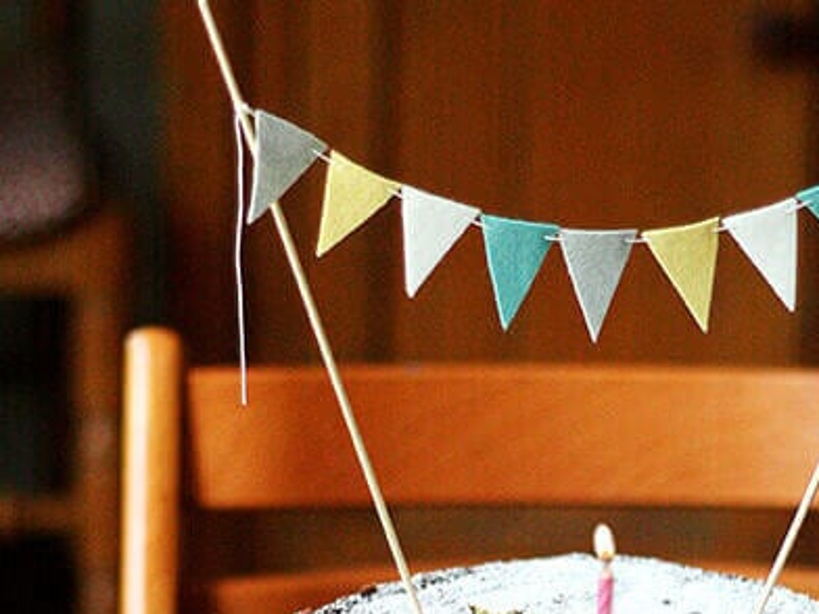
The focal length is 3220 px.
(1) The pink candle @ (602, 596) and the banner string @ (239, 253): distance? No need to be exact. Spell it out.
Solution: Eighteen centimetres
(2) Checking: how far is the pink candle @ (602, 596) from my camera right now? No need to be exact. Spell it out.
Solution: One hundred nineteen centimetres
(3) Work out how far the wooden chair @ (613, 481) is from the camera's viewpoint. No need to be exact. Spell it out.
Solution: One hundred sixty centimetres
